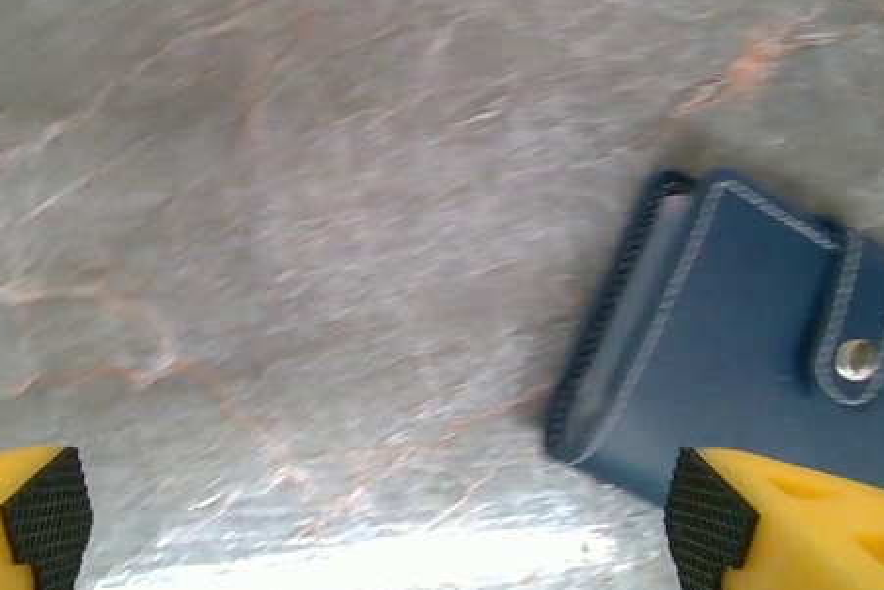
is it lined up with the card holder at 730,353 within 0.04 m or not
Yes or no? no
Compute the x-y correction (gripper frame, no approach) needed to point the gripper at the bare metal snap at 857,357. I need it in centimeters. 11.1 to the right and 3.9 down
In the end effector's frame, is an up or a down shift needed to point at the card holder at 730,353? down
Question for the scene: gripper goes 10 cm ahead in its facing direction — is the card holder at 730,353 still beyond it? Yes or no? no
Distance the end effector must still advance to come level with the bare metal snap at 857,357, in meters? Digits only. 0.076
